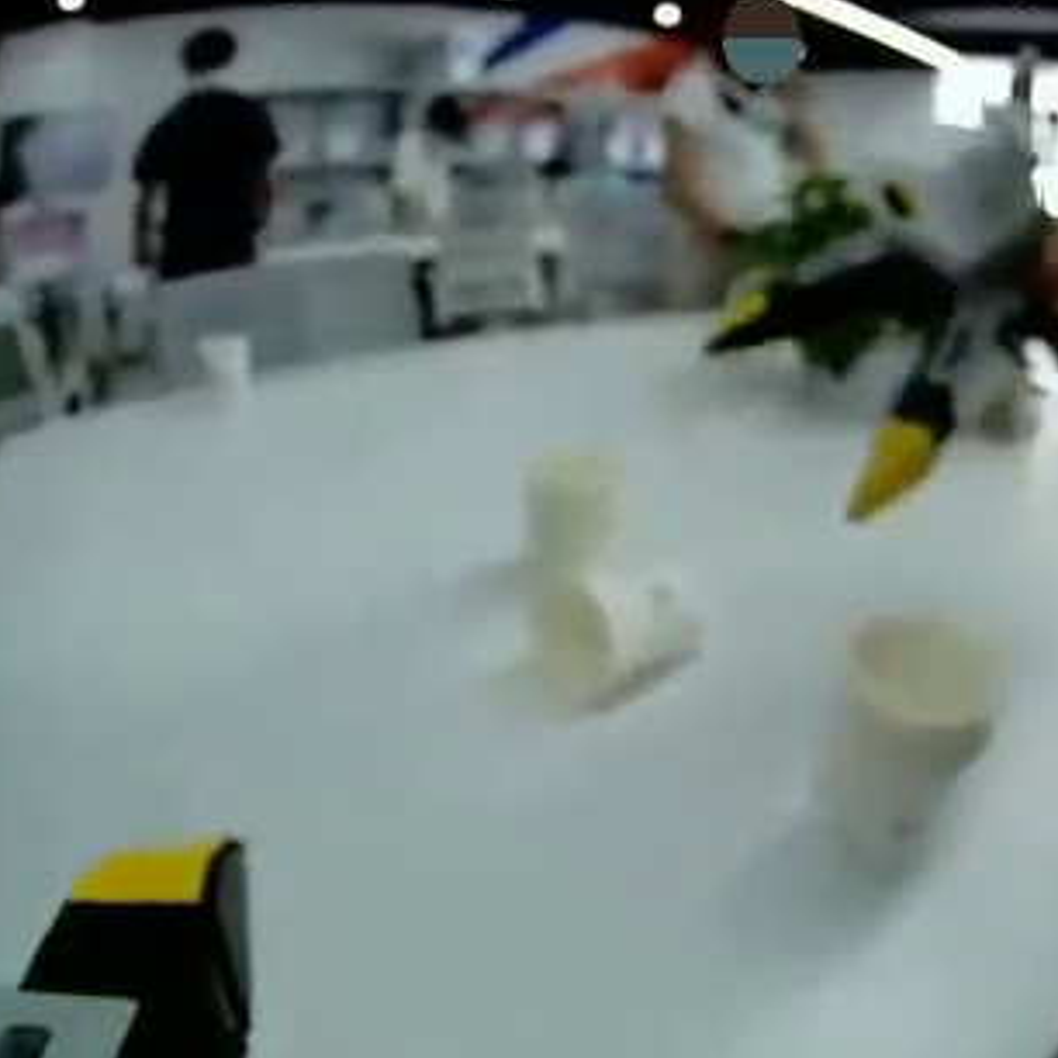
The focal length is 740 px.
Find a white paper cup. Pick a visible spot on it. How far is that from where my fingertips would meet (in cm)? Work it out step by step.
Where the fingertips would meet: at (626, 818), depth ≈ 12.4 cm
White paper cup: at (613, 634), depth ≈ 41.4 cm
Forward = object depth - fingertip depth = 41.4 - 12.4 = 29.0 cm
Right of the fingertips ≈ -1.3 cm
Down from the fingertips ≈ 0.6 cm
Total distance = sqrt(forward^2 + right^2 + down^2) = sqrt(29.0^2 + (-1.3)^2 + 0.6^2) = 29.0 cm
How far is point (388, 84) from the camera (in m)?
4.946
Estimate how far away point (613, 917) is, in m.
0.292
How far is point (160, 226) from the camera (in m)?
2.043
